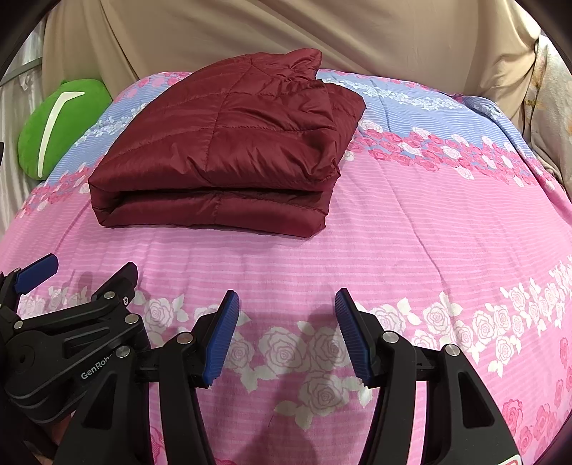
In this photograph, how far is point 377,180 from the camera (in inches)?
8.37

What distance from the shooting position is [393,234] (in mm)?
163

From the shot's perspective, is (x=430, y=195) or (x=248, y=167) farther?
(x=430, y=195)

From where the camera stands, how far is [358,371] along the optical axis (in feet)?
0.24

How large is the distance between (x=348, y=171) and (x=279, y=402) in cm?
21.5

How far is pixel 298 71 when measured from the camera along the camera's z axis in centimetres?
20.1

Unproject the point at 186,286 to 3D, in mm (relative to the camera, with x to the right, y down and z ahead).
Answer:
(-68, 31, 137)

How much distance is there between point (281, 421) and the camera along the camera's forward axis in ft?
0.28

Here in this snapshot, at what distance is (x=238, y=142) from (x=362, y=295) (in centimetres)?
12.8

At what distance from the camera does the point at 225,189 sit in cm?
15.0

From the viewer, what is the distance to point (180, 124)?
14.8cm

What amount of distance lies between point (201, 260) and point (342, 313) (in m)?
0.10

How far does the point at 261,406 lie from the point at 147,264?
12.9 centimetres

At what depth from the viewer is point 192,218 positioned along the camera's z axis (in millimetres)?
160

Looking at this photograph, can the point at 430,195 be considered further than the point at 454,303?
Yes

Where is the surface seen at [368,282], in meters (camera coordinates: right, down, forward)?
(0.053, 0.027, 0.137)

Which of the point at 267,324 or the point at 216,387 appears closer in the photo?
the point at 216,387

